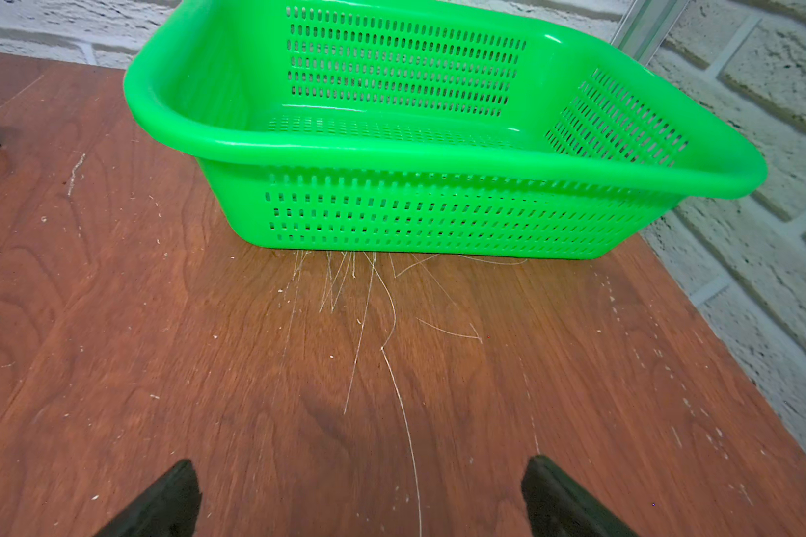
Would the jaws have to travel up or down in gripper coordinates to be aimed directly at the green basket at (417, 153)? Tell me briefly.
You'd move up.

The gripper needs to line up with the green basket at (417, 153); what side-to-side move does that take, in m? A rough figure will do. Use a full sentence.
Centering the tool tip on the green basket at (417, 153) calls for a sideways translation of 0.02 m right.

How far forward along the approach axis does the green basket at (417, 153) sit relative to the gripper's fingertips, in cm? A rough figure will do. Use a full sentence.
The approach depth from the fingertips to the green basket at (417, 153) is about 11 cm.

